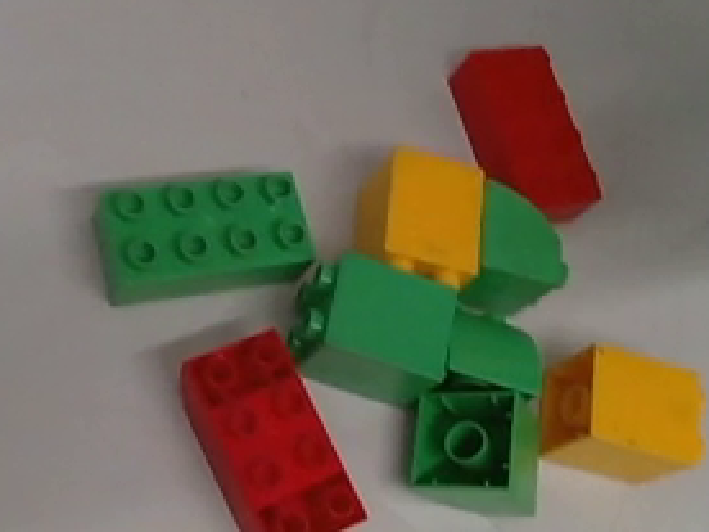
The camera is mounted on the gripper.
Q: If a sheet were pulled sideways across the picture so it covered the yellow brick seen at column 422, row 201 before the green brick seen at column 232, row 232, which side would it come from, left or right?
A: right
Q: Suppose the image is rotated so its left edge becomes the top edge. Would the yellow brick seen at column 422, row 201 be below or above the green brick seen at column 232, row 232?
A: below
